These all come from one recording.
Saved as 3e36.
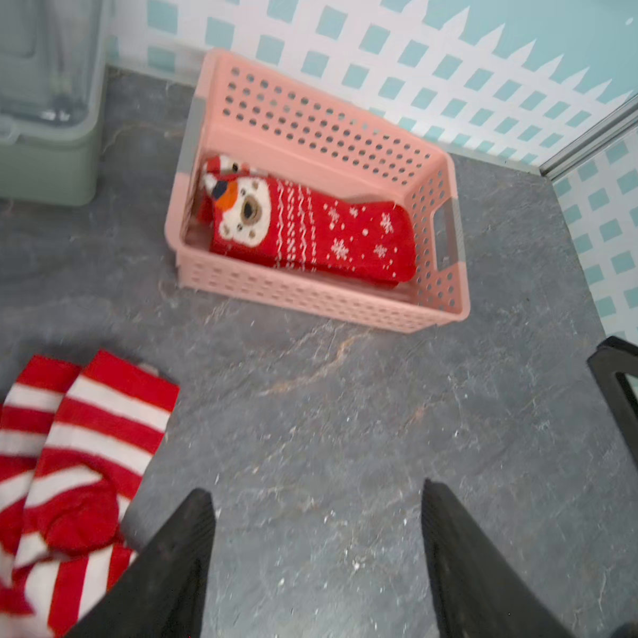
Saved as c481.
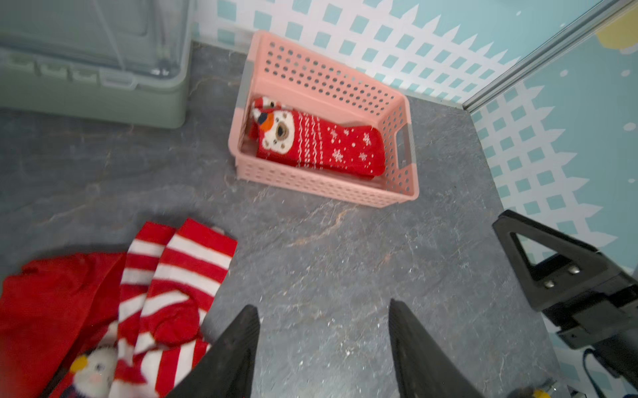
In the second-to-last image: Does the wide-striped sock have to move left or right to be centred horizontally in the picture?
Right.
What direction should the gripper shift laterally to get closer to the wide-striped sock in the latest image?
Left.
